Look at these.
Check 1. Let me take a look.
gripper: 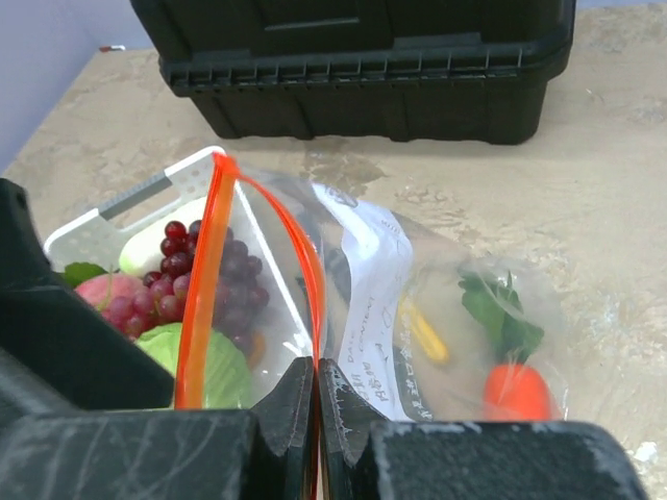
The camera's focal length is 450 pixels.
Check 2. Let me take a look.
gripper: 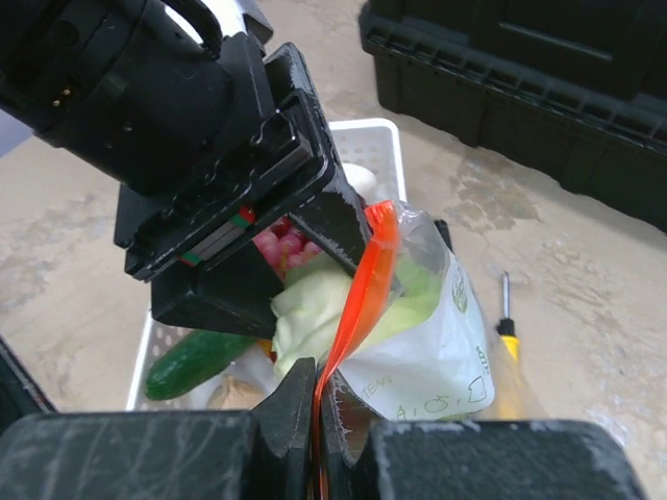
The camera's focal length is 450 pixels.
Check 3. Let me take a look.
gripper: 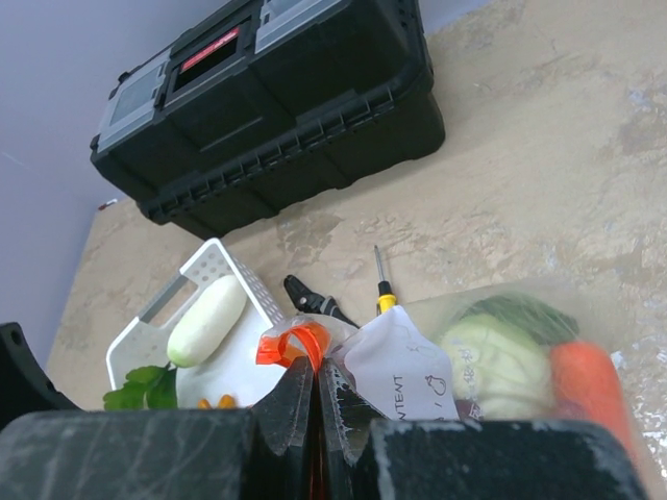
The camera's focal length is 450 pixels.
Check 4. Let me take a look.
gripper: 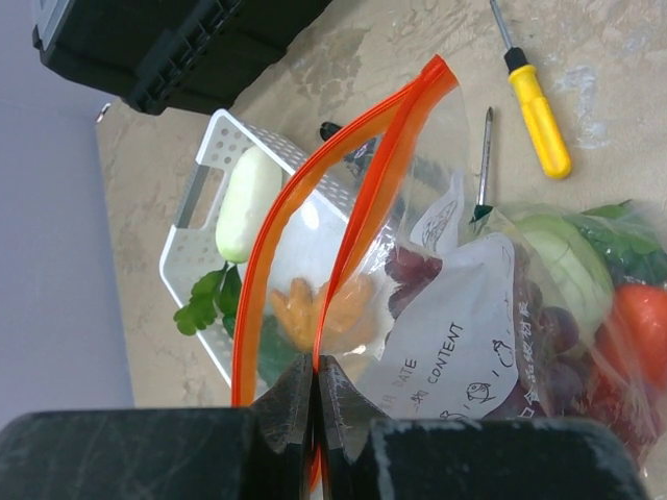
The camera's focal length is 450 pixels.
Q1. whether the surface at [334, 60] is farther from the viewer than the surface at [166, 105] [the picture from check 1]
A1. Nope.

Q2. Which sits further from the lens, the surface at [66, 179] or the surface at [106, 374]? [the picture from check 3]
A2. surface at [66, 179]

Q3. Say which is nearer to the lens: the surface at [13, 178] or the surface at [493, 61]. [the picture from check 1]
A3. surface at [493, 61]

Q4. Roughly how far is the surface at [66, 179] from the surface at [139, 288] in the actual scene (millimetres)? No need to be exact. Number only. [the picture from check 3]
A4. 353

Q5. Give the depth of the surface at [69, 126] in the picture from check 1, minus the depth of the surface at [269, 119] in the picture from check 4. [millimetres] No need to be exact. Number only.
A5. 204

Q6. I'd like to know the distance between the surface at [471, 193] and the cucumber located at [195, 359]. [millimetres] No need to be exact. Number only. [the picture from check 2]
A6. 324

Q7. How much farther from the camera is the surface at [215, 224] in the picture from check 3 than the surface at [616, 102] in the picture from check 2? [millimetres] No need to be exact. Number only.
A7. 283

